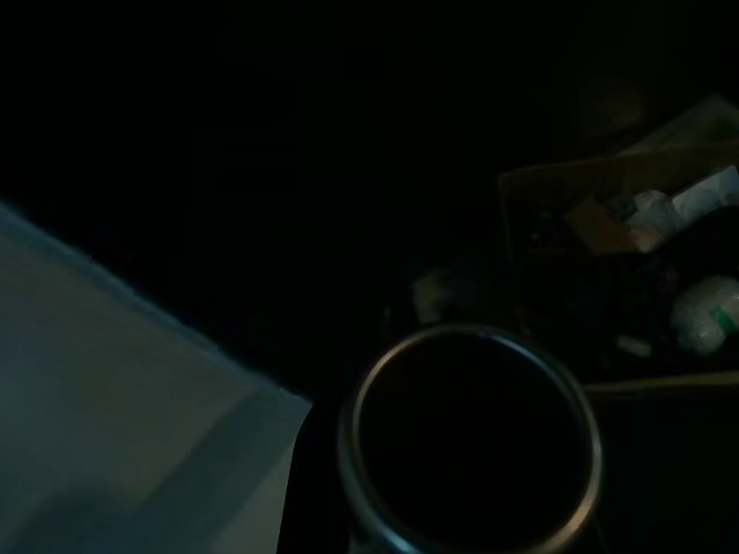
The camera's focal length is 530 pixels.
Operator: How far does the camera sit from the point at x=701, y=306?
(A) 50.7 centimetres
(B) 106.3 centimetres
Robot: (A) 50.7 centimetres
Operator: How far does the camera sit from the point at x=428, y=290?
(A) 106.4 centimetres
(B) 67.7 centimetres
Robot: (B) 67.7 centimetres
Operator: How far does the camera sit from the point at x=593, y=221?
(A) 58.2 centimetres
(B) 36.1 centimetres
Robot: (A) 58.2 centimetres
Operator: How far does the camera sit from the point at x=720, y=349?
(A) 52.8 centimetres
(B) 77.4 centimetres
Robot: (A) 52.8 centimetres
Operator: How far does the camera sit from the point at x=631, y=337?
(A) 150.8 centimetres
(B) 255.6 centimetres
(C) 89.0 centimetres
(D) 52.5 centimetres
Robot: (D) 52.5 centimetres
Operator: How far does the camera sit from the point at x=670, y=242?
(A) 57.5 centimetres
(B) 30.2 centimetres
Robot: (A) 57.5 centimetres
